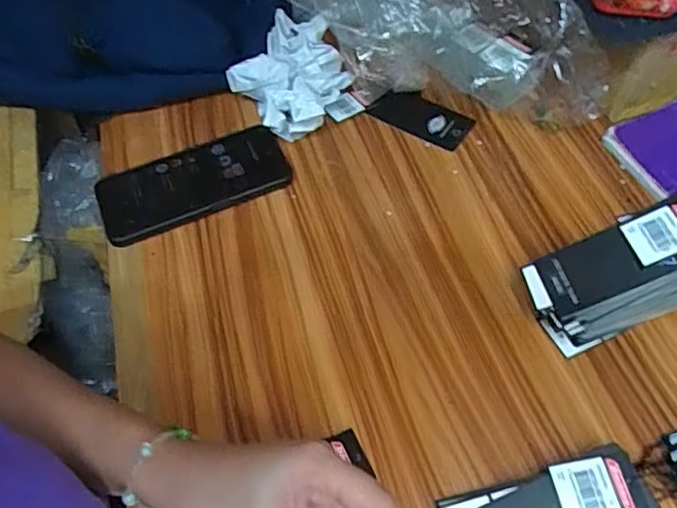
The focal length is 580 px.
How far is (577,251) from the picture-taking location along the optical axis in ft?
1.378

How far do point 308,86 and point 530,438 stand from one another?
0.362 meters

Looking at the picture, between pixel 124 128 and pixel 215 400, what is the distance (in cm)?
30.3

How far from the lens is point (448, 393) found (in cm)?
42.4

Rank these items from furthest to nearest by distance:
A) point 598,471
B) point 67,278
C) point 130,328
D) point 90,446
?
point 67,278 → point 130,328 → point 598,471 → point 90,446

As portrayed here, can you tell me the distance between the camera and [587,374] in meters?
0.424

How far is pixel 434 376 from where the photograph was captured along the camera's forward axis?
432mm

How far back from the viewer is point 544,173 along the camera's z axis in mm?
553

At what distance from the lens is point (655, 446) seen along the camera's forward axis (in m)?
0.391

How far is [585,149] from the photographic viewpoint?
0.544 m

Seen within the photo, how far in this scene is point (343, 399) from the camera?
1.391 feet

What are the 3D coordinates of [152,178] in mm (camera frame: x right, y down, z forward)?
(-171, -70, 532)

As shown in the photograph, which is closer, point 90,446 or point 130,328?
point 90,446

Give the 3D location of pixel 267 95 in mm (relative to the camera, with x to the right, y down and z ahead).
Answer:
(-69, -152, 556)

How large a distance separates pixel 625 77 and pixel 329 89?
27.0 cm

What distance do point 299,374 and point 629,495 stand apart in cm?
22.9

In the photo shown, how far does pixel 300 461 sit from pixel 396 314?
0.196 metres

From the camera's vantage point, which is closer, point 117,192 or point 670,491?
point 670,491

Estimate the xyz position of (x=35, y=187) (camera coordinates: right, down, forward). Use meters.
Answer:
(-0.286, -0.063, 0.544)

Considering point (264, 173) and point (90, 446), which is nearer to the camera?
point (90, 446)

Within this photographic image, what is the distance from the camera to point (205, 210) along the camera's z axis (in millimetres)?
512

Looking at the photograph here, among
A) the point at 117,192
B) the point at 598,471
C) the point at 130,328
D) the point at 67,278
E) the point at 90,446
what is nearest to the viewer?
the point at 90,446

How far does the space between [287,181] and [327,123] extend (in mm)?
81
